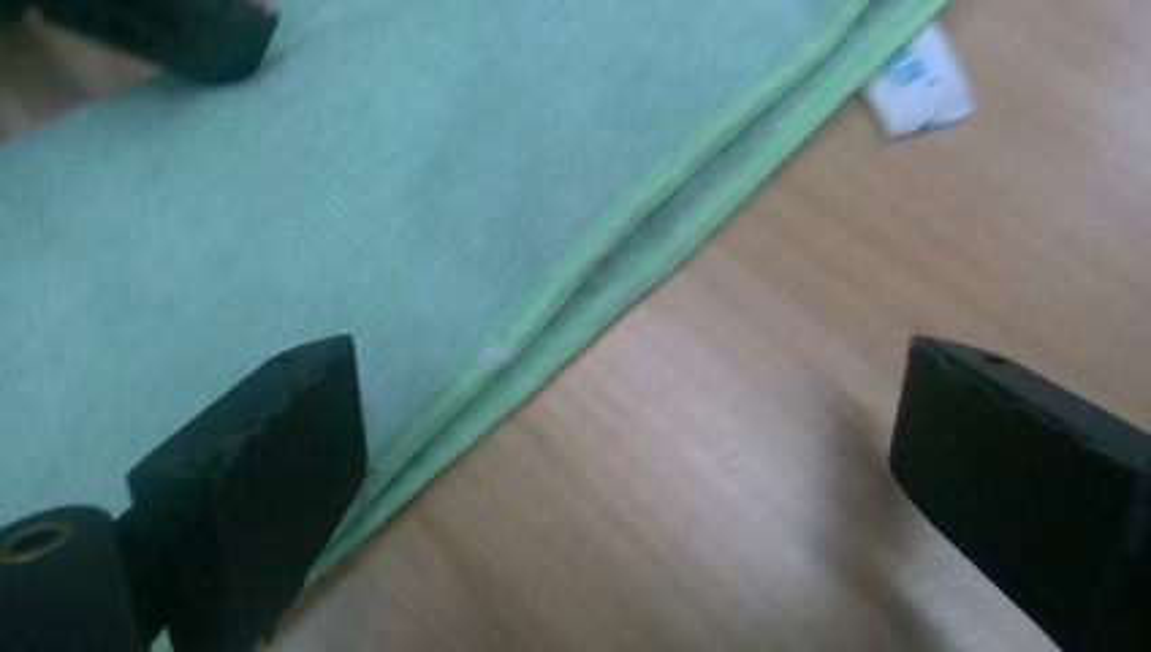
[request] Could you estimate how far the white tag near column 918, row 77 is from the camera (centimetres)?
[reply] 13.6 centimetres.
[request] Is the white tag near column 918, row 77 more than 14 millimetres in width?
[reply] Yes
